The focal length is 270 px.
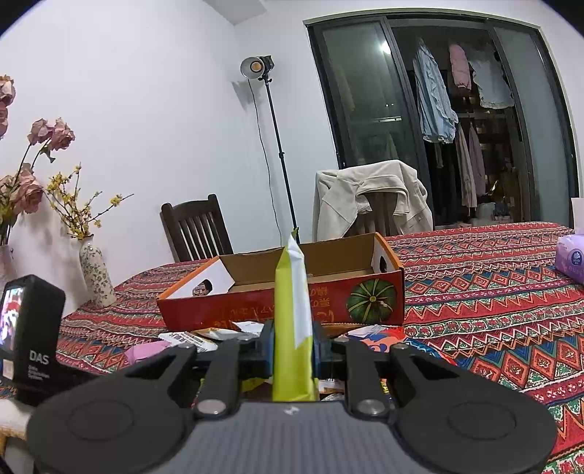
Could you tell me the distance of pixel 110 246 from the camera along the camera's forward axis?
2.481ft

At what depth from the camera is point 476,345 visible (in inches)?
8.88

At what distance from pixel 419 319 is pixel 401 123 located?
6.587 feet

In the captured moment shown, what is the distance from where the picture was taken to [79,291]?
620 millimetres

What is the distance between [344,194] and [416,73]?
6.484ft

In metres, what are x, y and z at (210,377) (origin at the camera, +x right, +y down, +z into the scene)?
(-0.023, 0.032, 0.068)

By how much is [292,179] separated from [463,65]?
209.6 centimetres

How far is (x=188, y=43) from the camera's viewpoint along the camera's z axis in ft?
3.673

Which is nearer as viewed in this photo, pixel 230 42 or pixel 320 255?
pixel 320 255

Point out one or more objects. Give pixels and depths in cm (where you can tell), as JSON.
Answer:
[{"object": "box", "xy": [333, 299], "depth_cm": 30.2}, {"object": "purple tissue pack", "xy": [571, 257]}, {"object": "green-and-white packet", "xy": [292, 328], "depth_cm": 11.7}, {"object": "jacket", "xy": [342, 203], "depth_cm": 123.1}]

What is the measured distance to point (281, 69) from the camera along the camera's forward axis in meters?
1.698

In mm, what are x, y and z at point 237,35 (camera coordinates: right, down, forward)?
(-476, -1976, 1694)

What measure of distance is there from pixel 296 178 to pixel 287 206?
0.720ft

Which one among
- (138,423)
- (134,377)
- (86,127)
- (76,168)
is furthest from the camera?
(86,127)

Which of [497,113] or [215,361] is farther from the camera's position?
[497,113]

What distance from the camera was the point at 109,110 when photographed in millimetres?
714

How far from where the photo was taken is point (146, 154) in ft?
3.030

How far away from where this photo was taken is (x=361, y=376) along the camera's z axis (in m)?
0.070
